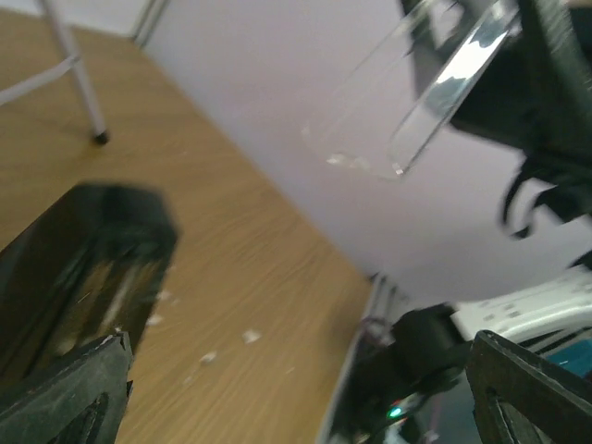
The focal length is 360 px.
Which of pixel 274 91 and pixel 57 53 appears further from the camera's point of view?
pixel 274 91

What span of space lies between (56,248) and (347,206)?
2.050 ft

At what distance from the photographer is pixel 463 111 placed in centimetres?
20.0

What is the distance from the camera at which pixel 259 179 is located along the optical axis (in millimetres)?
690

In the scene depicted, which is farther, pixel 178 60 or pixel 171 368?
pixel 178 60

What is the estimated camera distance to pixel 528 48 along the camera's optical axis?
0.421 feet

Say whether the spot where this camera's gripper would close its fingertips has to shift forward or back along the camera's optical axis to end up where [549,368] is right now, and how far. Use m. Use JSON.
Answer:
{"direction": "back", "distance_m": 0.026}

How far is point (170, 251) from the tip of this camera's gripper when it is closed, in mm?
81

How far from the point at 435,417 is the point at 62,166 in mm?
606

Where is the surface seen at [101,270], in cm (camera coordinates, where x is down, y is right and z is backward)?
(1.7, -7.3, -13.7)

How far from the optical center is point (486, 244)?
26.36 inches

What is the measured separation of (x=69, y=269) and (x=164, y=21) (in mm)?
803

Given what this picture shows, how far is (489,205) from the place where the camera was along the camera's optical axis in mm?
643

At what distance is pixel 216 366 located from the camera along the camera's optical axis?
14.04 inches

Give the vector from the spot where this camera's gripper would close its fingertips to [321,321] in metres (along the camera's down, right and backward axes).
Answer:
(0.103, 0.038, -0.425)

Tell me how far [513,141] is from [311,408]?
1.117 ft

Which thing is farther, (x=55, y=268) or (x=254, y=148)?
(x=254, y=148)

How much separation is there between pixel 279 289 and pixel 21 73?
43.0cm

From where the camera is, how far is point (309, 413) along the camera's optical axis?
0.393m

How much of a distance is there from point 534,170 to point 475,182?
0.459 metres

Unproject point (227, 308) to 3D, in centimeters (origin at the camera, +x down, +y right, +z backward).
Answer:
(9.5, -7.8, -41.8)

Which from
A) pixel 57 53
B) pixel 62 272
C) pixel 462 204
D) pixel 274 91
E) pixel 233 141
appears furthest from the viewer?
pixel 233 141

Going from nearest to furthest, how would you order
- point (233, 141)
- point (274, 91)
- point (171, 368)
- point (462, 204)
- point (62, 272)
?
point (62, 272), point (171, 368), point (462, 204), point (274, 91), point (233, 141)

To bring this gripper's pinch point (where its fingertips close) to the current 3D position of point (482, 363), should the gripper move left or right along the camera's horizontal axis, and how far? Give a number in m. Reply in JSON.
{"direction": "right", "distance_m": 0.045}

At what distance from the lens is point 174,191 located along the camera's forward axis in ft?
1.624

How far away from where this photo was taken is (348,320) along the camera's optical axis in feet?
1.857

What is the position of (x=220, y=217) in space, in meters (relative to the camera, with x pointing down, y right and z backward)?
(-0.012, -0.107, -0.527)
